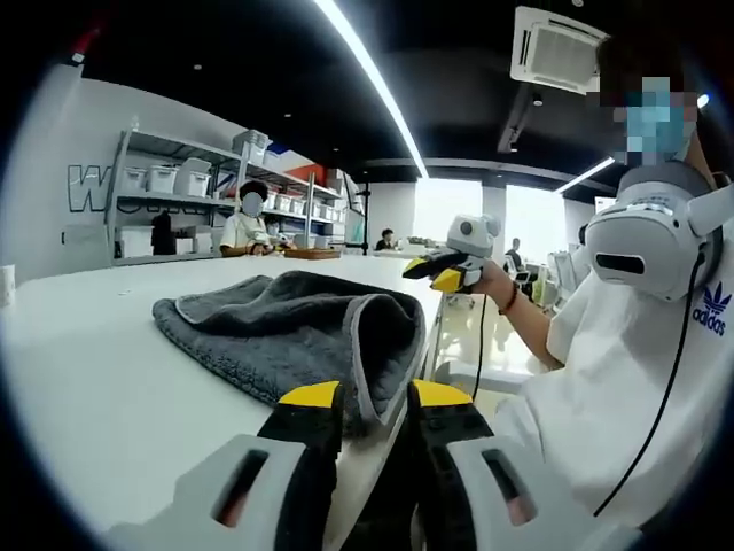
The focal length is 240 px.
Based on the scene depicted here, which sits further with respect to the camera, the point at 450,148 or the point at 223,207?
the point at 450,148

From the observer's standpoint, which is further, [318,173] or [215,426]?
[318,173]

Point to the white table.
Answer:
[103,390]

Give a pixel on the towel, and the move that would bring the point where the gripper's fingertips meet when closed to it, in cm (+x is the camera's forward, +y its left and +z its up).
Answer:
[293,333], offset (12.6, 8.3, -1.3)

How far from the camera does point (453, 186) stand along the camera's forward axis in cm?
527.2

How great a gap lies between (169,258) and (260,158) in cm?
171.8

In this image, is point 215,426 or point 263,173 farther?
point 263,173

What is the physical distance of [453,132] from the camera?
3.584 m

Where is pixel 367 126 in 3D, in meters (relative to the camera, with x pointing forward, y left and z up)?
(3.599, 0.062, 2.548)

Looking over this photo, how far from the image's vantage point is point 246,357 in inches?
7.03

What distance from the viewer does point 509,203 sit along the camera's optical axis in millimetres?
4947

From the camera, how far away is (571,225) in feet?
14.653

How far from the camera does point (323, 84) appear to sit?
238.7 cm

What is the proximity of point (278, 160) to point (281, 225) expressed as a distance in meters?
1.036

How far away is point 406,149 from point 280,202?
2.828 metres

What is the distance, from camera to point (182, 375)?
5.98 inches

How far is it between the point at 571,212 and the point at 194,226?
7555mm

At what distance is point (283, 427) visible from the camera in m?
0.067

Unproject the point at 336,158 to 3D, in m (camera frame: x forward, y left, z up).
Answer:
(4.803, 0.752, 2.531)
